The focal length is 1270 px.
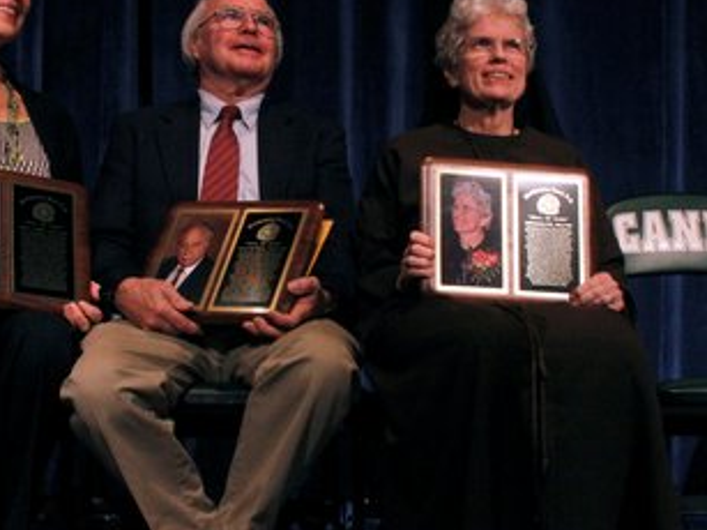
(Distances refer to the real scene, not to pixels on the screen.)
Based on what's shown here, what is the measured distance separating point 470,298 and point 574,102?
1.59 m

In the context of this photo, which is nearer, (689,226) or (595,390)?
(595,390)

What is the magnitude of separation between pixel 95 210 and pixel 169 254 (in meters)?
0.38

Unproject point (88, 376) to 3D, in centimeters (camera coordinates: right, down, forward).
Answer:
(-54, 23, 258)

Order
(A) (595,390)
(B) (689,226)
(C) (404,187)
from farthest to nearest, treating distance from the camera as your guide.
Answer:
(B) (689,226) > (C) (404,187) > (A) (595,390)

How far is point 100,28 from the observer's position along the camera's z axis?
4124 millimetres

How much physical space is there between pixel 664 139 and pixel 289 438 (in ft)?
6.75

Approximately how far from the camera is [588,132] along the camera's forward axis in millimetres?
4131

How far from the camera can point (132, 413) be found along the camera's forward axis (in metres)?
2.57

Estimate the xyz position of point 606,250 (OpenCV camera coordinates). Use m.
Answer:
(0.61, -0.04, 3.11)

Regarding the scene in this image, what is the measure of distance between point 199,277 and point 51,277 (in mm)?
326

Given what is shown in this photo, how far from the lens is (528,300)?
272 centimetres

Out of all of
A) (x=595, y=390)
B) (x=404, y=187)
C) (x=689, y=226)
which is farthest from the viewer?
(x=689, y=226)

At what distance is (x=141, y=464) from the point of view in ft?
8.44

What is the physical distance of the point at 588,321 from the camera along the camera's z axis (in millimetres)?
2640

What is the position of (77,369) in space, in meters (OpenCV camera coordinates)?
(-0.58, 0.22, 2.61)

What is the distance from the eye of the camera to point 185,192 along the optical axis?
3.16 metres

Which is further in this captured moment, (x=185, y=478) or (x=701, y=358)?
(x=701, y=358)

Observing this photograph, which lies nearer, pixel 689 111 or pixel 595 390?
pixel 595 390

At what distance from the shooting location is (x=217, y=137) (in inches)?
127

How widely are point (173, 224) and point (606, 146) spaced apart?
5.91 ft

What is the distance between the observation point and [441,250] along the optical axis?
2.72 meters

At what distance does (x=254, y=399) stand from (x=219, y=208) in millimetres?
459
